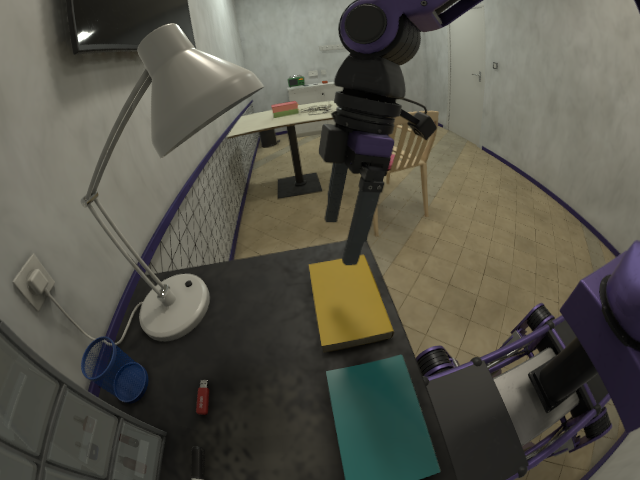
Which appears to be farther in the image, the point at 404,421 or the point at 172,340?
the point at 172,340

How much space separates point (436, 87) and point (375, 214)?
3.48 metres

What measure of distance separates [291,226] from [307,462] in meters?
1.79

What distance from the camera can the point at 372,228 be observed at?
184.4cm

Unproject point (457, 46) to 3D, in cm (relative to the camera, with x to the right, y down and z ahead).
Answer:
(199.8, -281.1, 265.8)

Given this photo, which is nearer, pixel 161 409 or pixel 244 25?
pixel 161 409

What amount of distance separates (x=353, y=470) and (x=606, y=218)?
2705mm

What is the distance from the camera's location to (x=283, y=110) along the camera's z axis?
1962 mm

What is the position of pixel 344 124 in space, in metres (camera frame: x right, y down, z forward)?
(0.024, -0.112, 0.234)

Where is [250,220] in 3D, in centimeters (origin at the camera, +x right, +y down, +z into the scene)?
(-58.2, -16.3, 211.7)

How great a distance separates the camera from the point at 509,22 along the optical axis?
1578 millimetres

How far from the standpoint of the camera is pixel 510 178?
2.27m

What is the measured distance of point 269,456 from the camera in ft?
0.82

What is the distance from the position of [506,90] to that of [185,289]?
349.9cm

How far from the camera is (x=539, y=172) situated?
6.667 feet

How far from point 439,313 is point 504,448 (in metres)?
0.94

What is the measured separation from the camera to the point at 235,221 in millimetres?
1997

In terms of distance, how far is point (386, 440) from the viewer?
24.1 centimetres

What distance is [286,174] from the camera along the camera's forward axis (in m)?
2.77

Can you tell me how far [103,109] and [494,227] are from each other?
2.34m

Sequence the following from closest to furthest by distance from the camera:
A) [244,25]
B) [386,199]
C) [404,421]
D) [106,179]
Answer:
[404,421], [106,179], [386,199], [244,25]

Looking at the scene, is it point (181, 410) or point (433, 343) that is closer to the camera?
point (181, 410)

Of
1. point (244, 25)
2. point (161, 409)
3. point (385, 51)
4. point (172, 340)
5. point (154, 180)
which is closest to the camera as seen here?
point (385, 51)
